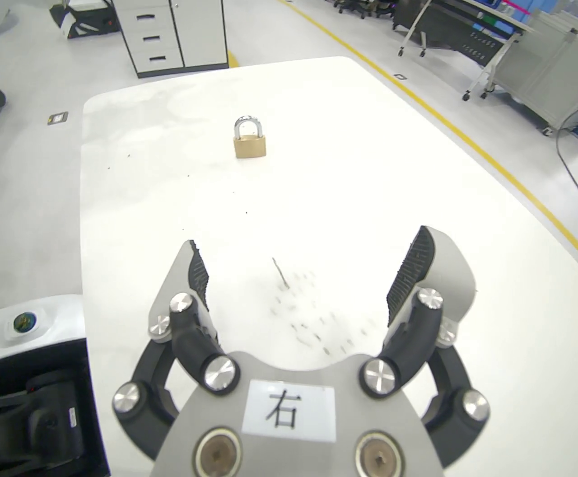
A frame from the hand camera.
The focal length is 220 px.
spatial distance the brass padlock at <249, 140> to the spot at <249, 45>: 2.742 m
the spot at <488, 374>/the brass padlock at <249, 140> farther from lens: the brass padlock at <249, 140>
the spot at <412, 90> → the spot at <142, 323> length: 2.703 m
farther item, the spot at <142, 323> vs the spot at <249, 45>: the spot at <249, 45>
relative depth the spot at <494, 192> wrt the spot at <137, 208>: 0.060 m
the spot at <369, 240> distance from viewpoint: 0.263 m
estimated depth of the spot at <412, 90>: 2.059 m
3D dist the spot at <494, 192> to the spot at <369, 240>: 0.250 m
